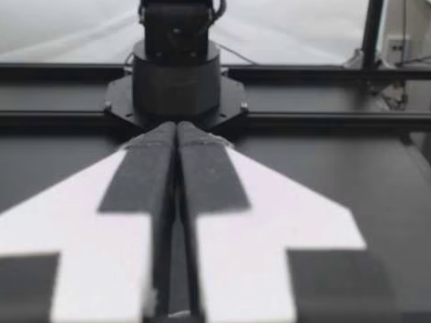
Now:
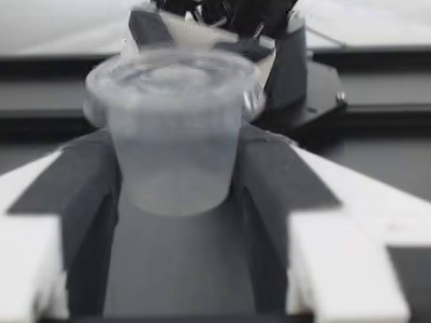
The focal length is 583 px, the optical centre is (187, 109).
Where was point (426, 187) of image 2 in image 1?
[295, 170]
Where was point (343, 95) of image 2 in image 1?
[245, 105]
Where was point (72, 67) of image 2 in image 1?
[38, 74]
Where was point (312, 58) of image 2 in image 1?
[227, 74]
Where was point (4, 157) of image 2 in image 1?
out of view
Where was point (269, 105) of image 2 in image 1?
[192, 111]
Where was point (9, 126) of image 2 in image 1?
out of view
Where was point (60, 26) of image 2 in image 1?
[24, 37]
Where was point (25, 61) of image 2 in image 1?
out of view
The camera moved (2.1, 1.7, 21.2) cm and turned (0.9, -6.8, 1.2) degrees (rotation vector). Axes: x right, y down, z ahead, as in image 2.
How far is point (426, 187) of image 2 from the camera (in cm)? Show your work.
Match in image 1: (295, 170)
Lens distortion: small
Without the rotation = (295, 170) rotated by (-0.9, 6.8, -1.2) degrees = (370, 178)
Shift in x = 370 - 426 = -56 px
Pixels from centre = 370 - 187 = 183 px
Depth = (focal length * move right - pixels from centre * move ahead) / shift = (583 * 2.1 - 183 * 21.2) / (-56) = (1224.3 - 3879.6) / (-56) = -2655.3 / (-56) = 47.4 cm
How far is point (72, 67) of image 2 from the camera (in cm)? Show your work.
Match in image 1: (38, 74)
Lens distortion: small
Without the rotation = (38, 74) rotated by (-0.9, 6.8, -1.2) degrees = (109, 86)
Shift in x = 109 - 72 = 37 px
Pixels from centre = 109 - 187 = -78 px
Depth = (focal length * move right - pixels from centre * move ahead) / shift = (583 * 2.1 - (-78) * 21.2) / 37 = (1224.3 - (-1653.6)) / 37 = 2877.9 / 37 = 77.8 cm
